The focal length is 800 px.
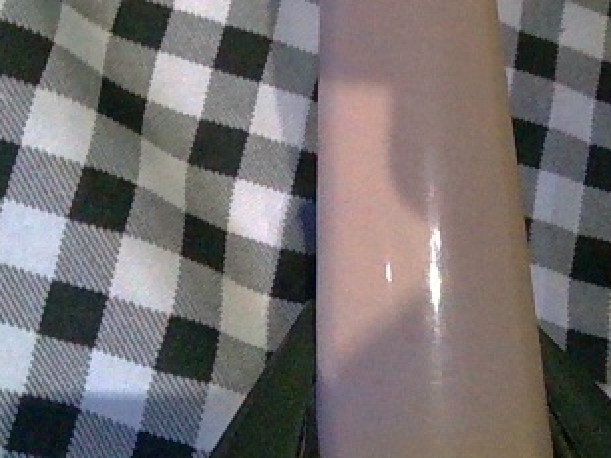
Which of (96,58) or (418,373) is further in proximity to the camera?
(96,58)

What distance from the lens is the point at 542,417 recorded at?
0.079 m

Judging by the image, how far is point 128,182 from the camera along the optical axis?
0.474 feet

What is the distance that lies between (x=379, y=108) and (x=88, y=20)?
0.285ft

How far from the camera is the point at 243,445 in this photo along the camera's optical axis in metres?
0.076

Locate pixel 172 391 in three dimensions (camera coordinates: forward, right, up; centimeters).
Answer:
(14.2, -2.3, -2.8)

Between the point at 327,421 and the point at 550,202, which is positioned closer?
the point at 327,421

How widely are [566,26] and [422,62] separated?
101mm

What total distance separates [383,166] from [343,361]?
0.021m

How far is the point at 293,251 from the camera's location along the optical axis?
15.8cm

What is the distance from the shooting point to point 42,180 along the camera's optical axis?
14.0 cm

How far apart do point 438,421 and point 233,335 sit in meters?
0.077

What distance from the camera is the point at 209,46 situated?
159 mm

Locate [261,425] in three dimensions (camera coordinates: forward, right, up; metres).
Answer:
(0.079, -0.004, -0.019)

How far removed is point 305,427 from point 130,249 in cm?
7.3

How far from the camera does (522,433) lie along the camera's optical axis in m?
0.077

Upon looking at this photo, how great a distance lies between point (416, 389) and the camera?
0.078 meters

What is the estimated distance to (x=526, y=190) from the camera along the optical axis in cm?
16.7

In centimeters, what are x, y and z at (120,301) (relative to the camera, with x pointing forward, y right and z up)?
(14.2, -3.2, -1.2)

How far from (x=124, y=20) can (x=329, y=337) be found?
9.6 centimetres

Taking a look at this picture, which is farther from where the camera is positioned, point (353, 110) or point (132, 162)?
point (132, 162)
